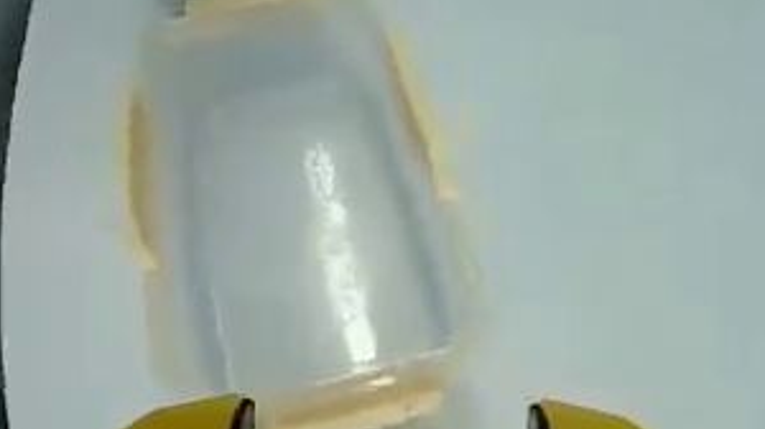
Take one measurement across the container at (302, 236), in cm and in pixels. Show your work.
Actual size ≈ 15.2 cm
Edge pixels: (142, 243), (445, 185)
Size in pixels = √((445 − 142)² + (243 − 185)²) = 309 px
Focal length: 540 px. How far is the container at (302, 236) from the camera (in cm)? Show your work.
Depth = focal length × actual size ÷ size in pixels = 540 × 15.2 ÷ 309 = 26.6 cm
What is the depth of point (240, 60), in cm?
30.2
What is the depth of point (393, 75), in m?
0.296
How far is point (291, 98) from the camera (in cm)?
28.7
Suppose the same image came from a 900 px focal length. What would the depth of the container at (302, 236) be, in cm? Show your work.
Depth = focal length × actual size ÷ size in pixels = 900 × 15.2 ÷ 309 = 44.3 cm
